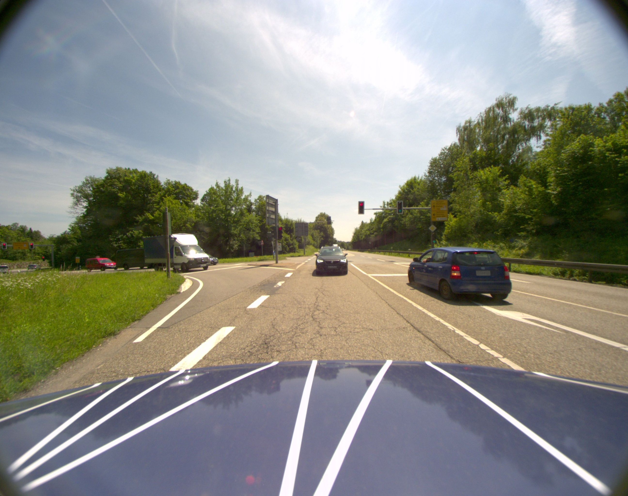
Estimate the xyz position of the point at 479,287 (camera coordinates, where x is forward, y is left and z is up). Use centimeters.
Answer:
(560, -418, -93)

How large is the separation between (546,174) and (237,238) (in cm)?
4750

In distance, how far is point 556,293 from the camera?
7.34m

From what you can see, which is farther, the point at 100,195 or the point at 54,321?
the point at 100,195

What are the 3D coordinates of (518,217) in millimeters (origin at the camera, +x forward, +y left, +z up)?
(17173, -15792, 2554)

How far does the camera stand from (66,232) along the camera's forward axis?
196ft

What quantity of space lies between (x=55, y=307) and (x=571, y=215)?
83.0 feet

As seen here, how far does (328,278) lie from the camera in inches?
430

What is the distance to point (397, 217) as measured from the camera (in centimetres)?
4606

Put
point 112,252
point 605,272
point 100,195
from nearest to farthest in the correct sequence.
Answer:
point 605,272 < point 112,252 < point 100,195

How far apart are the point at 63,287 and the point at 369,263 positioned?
60.9 feet

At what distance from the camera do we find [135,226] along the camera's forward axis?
1996 inches

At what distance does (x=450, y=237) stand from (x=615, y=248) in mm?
16688

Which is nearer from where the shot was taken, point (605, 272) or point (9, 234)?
point (605, 272)

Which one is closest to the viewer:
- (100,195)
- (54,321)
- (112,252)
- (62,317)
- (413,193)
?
(54,321)

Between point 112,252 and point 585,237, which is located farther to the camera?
point 112,252

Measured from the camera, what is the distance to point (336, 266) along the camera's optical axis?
39.7 ft

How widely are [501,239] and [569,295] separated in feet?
44.8

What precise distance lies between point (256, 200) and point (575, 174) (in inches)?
2275

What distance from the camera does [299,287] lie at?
30.7ft

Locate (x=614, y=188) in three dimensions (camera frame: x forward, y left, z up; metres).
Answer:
(11.22, -15.20, 3.18)

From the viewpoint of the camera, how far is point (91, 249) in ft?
165

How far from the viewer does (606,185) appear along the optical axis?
11.4m
